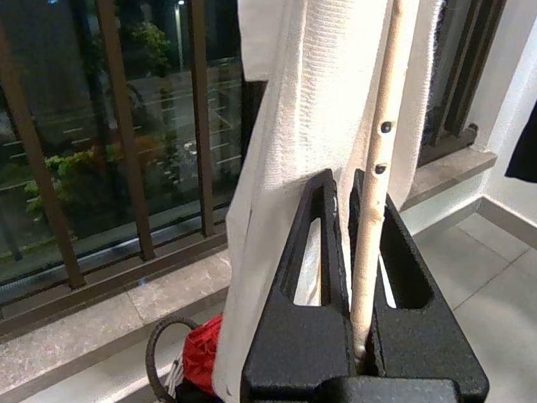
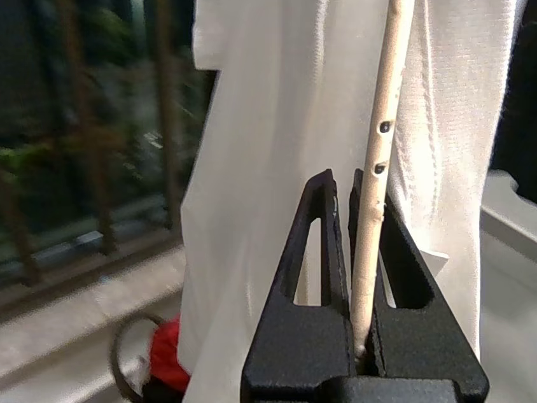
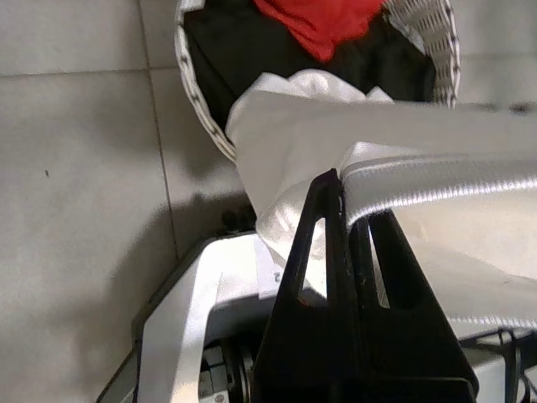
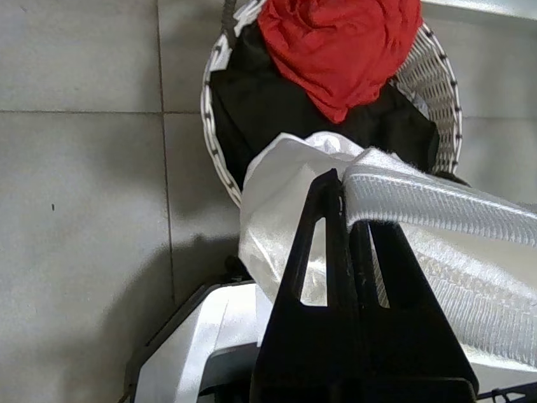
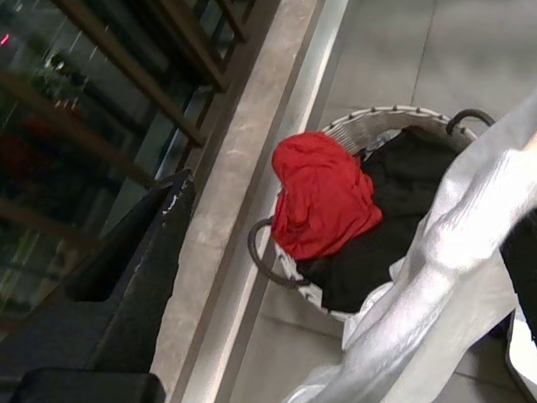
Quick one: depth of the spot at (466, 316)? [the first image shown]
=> 113.7 centimeters.
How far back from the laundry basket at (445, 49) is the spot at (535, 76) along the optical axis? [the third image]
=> 45.5 centimeters.
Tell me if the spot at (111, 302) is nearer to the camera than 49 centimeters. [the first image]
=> No.
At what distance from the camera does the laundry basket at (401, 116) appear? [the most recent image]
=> 71.6 centimeters.
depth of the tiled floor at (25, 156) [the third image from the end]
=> 70.5 centimeters.
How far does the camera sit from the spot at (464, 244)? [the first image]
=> 137.6 centimeters.
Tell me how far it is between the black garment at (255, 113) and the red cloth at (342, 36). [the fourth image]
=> 14.4 centimeters.
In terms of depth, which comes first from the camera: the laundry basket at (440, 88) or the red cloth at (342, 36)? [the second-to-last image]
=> The red cloth.
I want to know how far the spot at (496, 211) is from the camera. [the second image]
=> 141.9 centimeters.
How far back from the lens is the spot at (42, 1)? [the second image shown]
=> 60.8 centimeters.
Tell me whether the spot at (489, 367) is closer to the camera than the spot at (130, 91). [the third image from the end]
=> Yes.
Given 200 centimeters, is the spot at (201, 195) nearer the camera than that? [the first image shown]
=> Yes.
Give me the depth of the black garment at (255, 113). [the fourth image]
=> 49.9 centimeters.
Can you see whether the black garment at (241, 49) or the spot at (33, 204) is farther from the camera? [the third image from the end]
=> The spot at (33, 204).
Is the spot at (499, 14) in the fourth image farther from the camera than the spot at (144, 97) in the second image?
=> Yes.
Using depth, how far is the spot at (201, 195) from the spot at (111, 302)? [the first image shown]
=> 26.2 centimeters.
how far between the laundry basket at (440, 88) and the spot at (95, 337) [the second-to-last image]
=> 71.3 centimeters.
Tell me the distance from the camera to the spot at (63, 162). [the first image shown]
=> 70.7 centimeters.
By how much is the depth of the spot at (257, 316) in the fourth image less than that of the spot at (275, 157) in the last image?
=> 11.3 centimeters.
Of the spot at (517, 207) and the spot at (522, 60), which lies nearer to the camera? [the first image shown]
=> The spot at (522, 60).
